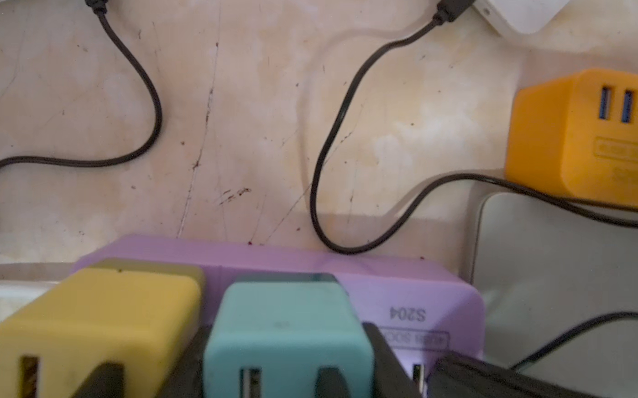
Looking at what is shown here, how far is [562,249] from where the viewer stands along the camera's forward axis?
155 mm

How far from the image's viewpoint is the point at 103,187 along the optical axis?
0.132m

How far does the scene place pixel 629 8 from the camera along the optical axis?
0.536 feet

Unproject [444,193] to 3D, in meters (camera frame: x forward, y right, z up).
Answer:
(0.158, 0.060, 0.003)

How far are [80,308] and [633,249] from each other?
223 mm

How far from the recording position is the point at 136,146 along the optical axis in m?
0.133

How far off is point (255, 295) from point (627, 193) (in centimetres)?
15.1

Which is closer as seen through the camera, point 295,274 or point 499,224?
point 295,274

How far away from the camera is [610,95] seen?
0.134m

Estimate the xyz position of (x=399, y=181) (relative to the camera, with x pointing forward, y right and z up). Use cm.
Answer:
(15.4, 3.8, 0.9)

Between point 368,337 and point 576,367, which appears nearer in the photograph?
point 368,337

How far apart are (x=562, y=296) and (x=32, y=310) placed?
20.3cm

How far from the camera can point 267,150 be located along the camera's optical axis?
0.142 metres

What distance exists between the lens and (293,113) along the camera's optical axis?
143 mm

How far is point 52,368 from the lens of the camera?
7.4 centimetres

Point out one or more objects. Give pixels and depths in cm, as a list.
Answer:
- laptop charger [288,347]: 7.8 cm
- purple power strip [402,299]: 12.5 cm
- orange USB power cube [620,143]: 13.5 cm
- yellow charger [90,323]: 7.7 cm

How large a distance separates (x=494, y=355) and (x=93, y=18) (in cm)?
23.3

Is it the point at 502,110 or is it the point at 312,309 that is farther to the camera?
the point at 502,110
